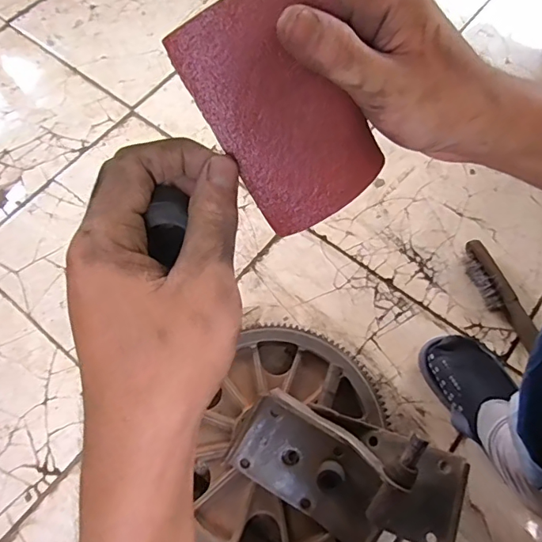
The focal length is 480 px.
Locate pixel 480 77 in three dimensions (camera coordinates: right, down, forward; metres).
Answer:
(0.094, -0.087, 0.212)

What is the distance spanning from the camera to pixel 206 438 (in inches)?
26.04

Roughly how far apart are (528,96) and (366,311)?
0.56 m

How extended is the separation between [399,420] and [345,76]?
1.950ft

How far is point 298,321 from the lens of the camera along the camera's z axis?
0.76 metres

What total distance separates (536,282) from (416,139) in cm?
65.9

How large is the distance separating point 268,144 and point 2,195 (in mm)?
856

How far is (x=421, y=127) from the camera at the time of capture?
211 millimetres

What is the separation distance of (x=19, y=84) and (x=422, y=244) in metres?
0.86

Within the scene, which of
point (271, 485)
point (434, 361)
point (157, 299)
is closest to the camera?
point (157, 299)

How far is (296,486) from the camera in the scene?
1.976 ft

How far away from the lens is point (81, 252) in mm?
173

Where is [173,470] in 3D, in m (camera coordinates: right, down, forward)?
(-0.035, 0.071, 0.174)

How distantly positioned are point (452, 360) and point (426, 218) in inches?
10.34

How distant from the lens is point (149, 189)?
0.19 m

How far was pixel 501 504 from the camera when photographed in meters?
0.64

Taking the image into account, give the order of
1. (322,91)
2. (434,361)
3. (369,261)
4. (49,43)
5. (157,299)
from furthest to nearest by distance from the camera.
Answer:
(49,43) → (369,261) → (434,361) → (322,91) → (157,299)

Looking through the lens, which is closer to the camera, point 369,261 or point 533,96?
point 533,96

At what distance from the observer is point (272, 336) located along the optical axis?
0.70 metres

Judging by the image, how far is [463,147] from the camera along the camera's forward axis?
22.5cm

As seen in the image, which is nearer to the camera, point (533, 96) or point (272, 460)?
point (533, 96)

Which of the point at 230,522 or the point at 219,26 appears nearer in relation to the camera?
the point at 219,26

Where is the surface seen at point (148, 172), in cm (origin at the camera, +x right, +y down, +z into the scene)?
(-4.8, -3.9, 18.9)
